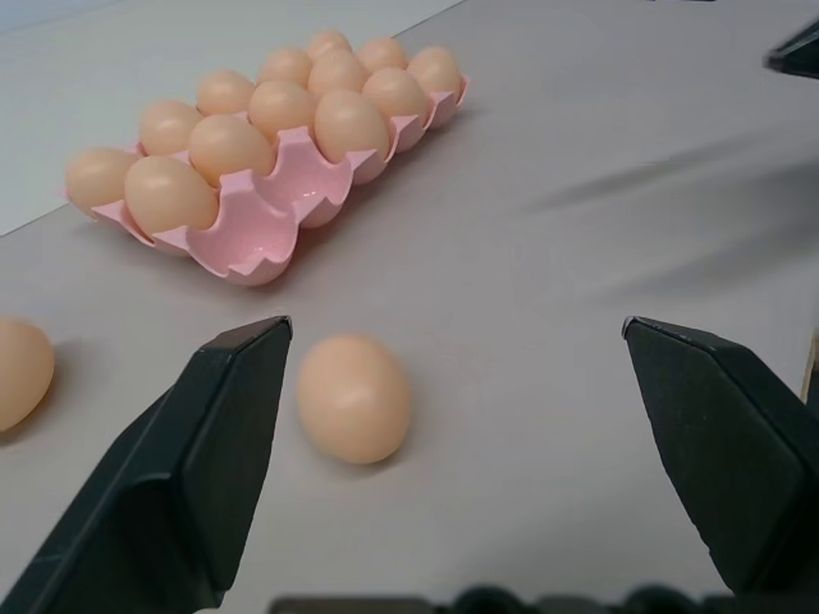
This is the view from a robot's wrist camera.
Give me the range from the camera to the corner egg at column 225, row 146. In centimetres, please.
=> 25.5 centimetres, roughly.
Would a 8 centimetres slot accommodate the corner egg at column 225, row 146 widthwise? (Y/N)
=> Y
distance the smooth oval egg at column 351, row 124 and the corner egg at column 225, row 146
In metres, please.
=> About 0.065 metres.
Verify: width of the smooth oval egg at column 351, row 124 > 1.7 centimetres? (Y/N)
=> Y
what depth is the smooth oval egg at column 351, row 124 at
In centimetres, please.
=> It's roughly 26.8 centimetres from the lens.
